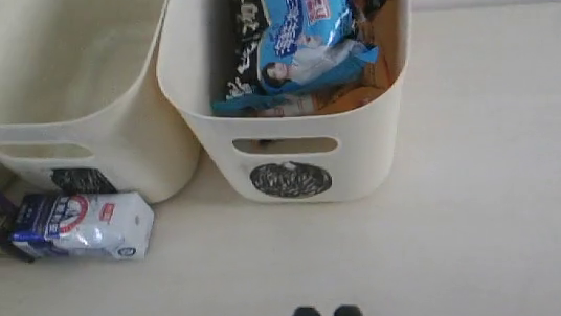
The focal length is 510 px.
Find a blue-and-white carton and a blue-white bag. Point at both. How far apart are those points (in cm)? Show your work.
Blue-and-white carton: pixel (82, 225), depth ≈ 43.0 cm
Blue-white bag: pixel (309, 29), depth ≈ 41.1 cm
Gap in the image plane ≈ 24.5 cm
Depth gap = 43.0 - 41.1 = 1.9 cm
Straight-line distance = √(gap in the image plane² + depth gap²) = √(24.5² + 1.9²) = 24.6 cm
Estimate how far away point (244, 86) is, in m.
0.439
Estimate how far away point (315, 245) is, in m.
0.454
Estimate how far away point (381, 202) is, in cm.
46.5
